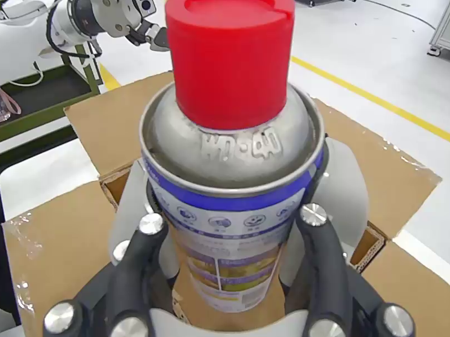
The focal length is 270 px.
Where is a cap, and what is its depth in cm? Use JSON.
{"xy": [229, 52], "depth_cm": 5.9}
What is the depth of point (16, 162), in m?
1.171
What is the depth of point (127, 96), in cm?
41.0
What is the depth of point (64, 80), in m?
1.072
